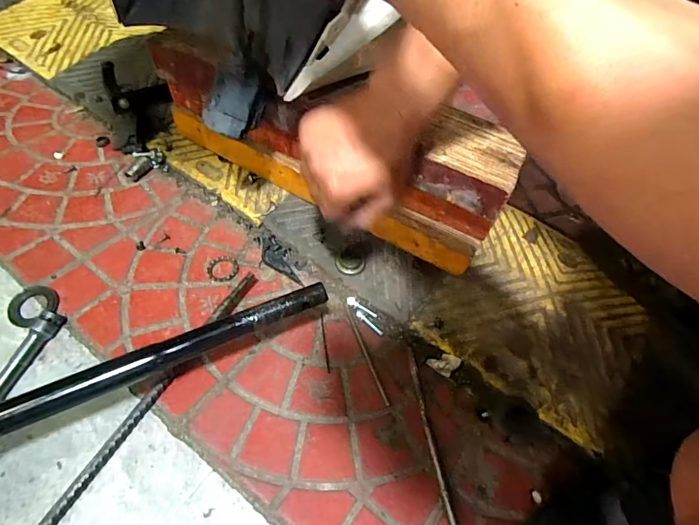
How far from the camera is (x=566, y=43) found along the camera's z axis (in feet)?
0.49

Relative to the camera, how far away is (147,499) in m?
0.39

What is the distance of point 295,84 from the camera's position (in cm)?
42.4

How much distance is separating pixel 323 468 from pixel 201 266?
29.0cm

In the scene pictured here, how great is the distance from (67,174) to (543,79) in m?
0.67

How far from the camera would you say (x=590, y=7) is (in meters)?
0.15

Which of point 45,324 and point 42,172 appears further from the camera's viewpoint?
point 42,172

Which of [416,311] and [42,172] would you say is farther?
[42,172]

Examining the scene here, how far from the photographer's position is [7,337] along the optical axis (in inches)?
18.21

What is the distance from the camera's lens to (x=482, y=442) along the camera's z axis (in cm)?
46.0

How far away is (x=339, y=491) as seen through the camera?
40.9cm

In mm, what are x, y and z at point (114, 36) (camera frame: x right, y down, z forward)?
(-441, -423, 788)

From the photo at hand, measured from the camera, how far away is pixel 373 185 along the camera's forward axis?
0.37 meters

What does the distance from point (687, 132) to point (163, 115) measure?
71.6 centimetres

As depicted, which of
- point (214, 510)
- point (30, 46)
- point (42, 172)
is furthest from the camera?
point (30, 46)

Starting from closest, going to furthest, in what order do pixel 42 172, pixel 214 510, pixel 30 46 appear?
1. pixel 214 510
2. pixel 42 172
3. pixel 30 46

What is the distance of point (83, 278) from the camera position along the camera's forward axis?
0.51 m

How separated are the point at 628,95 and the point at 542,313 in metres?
0.43

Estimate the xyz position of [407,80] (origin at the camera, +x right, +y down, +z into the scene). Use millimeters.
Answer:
(47, -148, 341)

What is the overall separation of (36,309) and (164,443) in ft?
0.73

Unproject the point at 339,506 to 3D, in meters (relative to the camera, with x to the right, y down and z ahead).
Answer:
(-0.010, 0.233, 0.402)

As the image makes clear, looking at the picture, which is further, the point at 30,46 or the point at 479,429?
the point at 30,46

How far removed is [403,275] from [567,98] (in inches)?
16.13
